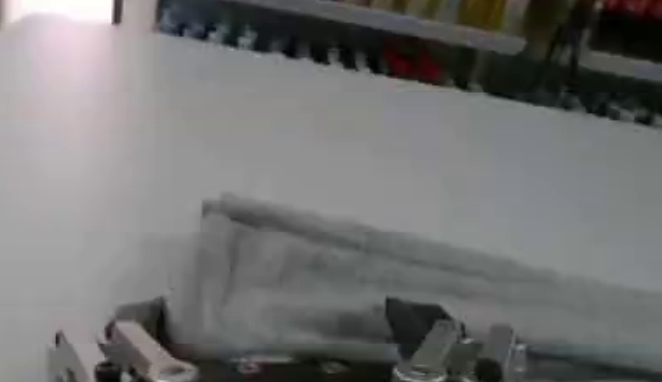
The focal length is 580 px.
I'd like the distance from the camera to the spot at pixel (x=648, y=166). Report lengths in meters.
0.536
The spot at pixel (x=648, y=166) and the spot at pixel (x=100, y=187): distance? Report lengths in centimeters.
46.0
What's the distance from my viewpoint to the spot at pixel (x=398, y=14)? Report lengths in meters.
1.307
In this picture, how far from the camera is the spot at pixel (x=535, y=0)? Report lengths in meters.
1.342
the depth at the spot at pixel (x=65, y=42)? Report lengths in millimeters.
488
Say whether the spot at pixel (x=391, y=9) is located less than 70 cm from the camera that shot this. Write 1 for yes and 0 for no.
0
